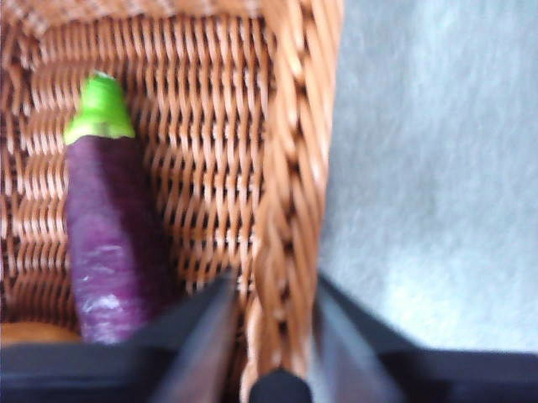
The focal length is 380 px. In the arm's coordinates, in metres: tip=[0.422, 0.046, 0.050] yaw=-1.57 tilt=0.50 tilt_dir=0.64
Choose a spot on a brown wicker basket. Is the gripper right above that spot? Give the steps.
Brown wicker basket: pixel (227, 80)
Where the gripper would land: (275, 273)
Gap right in the picture ≈ -0.027 m
Gap up in the picture ≈ 0.076 m
Picture right, in the arm's axes = (cos(yaw), sin(yaw)) = (cos(-1.57), sin(-1.57)) = (0.001, -1.000)
Picture up, in the arm's axes = (-sin(yaw), cos(yaw)) = (1.000, 0.001)
Move = gap right * picture right + gap up * picture up = -0.027 * (0.001, -1.000) + 0.076 * (1.000, 0.001) = (0.076, 0.027) m
New position = tip + move = (0.422, 0.046) + (0.076, 0.027) = (0.498, 0.073) m
Distance to move = sqrt(0.076^2 + 0.027^2) = 0.081 m
Lined up (within 0.02 m)? 0.081 >= 0.02, so no
